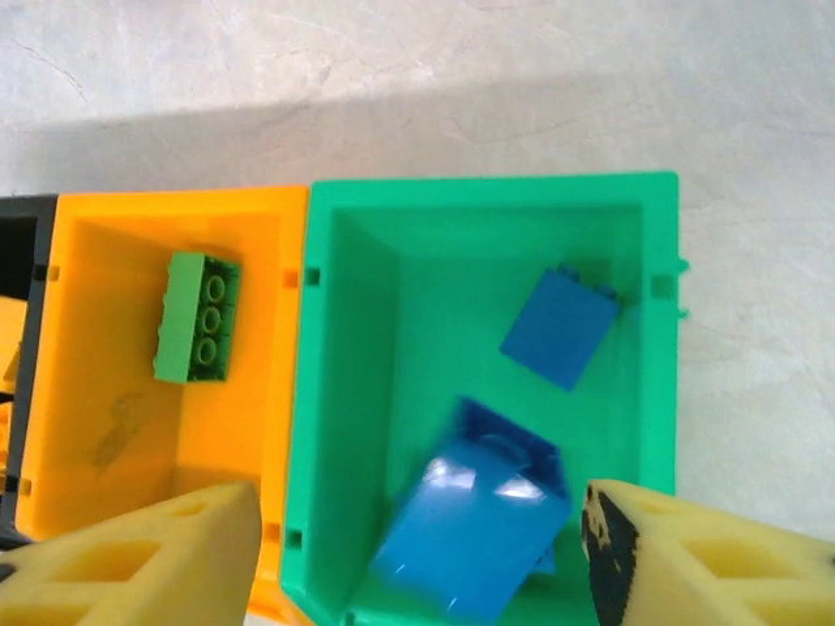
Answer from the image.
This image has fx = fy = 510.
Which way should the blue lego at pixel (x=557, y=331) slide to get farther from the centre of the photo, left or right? Right
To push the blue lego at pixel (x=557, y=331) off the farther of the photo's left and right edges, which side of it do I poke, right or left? Right
